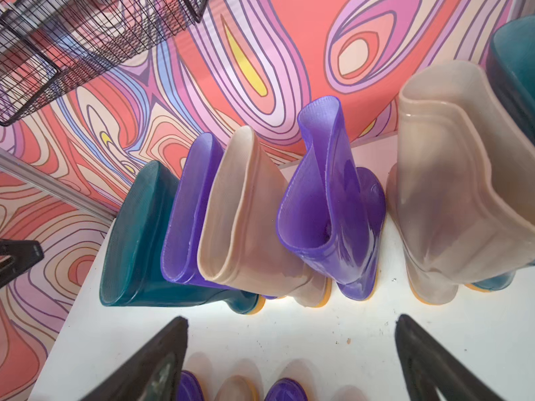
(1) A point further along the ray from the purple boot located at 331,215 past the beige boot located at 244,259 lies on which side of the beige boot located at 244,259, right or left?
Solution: left
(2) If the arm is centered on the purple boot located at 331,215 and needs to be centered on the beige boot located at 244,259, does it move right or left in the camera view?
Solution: left
